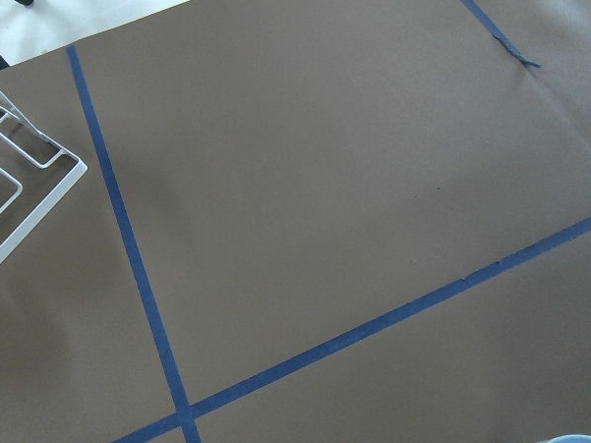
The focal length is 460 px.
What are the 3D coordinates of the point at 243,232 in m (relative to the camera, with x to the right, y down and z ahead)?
(-0.044, 0.009, 0.386)

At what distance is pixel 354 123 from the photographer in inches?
16.71

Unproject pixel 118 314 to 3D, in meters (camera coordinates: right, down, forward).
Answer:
(-0.141, 0.074, 0.363)

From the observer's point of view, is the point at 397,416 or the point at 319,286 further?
the point at 319,286

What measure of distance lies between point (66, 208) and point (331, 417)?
0.937ft

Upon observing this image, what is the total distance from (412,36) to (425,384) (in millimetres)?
332

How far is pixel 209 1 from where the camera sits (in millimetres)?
498

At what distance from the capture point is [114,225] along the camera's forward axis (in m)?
0.395

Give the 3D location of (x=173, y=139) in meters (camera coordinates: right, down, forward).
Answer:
(-0.114, -0.076, 0.428)

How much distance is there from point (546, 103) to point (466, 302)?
8.22 inches

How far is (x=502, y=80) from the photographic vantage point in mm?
434

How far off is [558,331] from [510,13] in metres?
0.322

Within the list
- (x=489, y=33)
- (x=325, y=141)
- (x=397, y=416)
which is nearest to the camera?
(x=397, y=416)

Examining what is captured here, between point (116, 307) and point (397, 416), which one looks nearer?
point (397, 416)

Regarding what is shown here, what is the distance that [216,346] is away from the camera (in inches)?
13.74

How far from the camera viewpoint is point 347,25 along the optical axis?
47.4cm

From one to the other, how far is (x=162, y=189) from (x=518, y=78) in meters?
0.348

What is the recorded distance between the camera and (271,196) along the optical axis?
1.306ft

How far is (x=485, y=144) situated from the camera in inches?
16.01

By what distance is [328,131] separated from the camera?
42.2 cm

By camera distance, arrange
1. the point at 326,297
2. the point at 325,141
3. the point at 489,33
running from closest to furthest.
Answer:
the point at 326,297 < the point at 325,141 < the point at 489,33

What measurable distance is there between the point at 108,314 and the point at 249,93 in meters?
0.239

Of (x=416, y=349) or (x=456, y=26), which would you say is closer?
(x=416, y=349)
